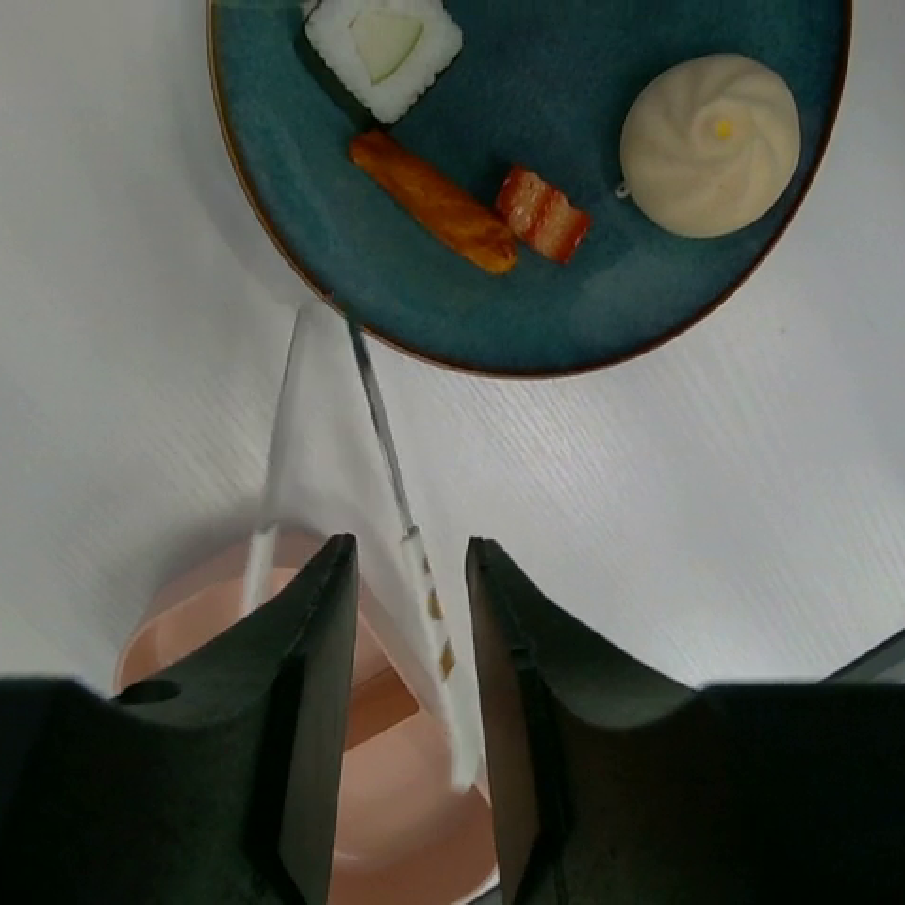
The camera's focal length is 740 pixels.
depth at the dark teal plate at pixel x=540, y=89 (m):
0.26
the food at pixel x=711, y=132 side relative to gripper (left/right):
right
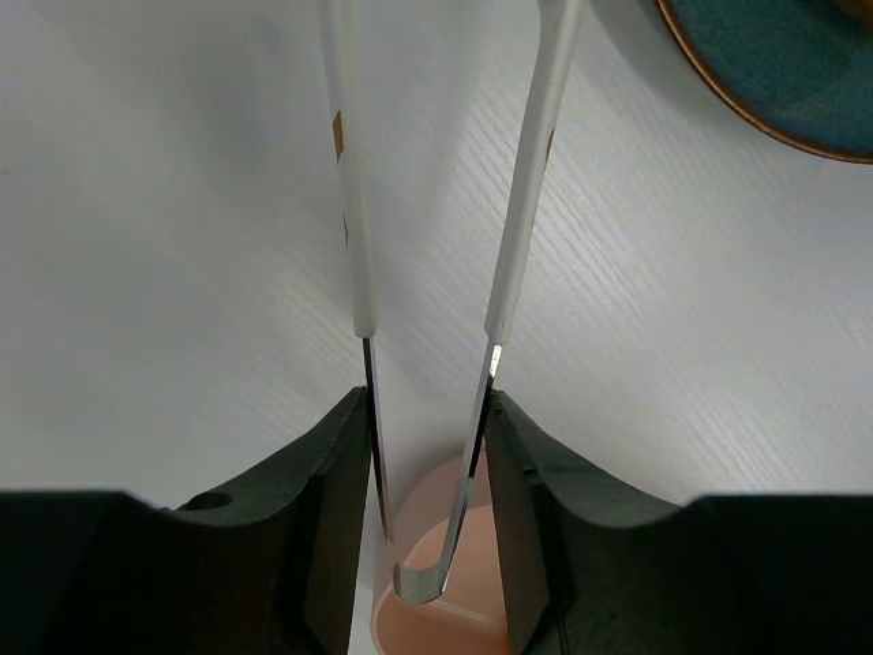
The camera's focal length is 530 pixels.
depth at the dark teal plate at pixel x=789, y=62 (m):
0.17
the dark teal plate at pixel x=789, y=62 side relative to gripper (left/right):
right
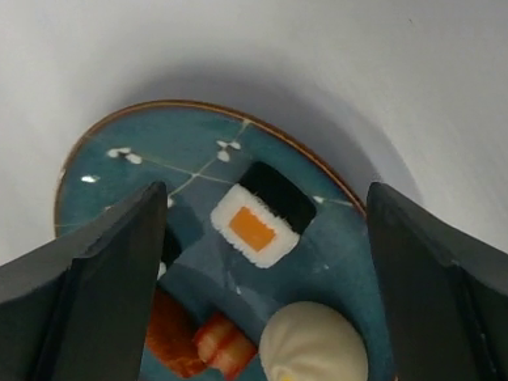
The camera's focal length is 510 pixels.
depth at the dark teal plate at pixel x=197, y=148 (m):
0.27
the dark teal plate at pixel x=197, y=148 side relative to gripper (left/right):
left
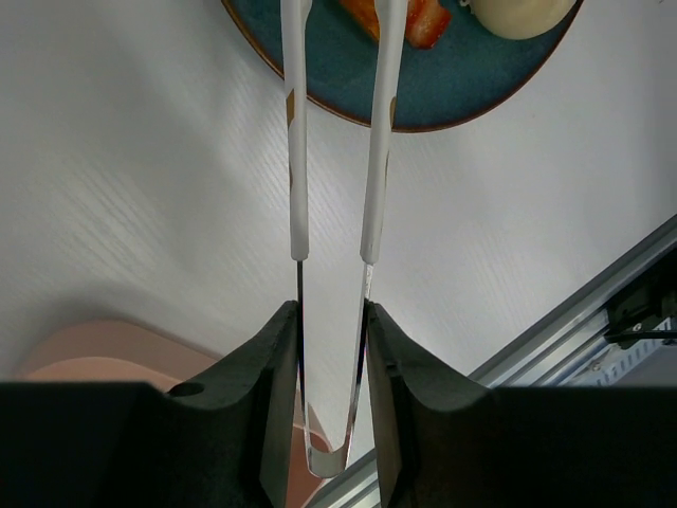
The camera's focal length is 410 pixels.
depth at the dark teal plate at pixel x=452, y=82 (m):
0.22
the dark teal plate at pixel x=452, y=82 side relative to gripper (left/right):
right
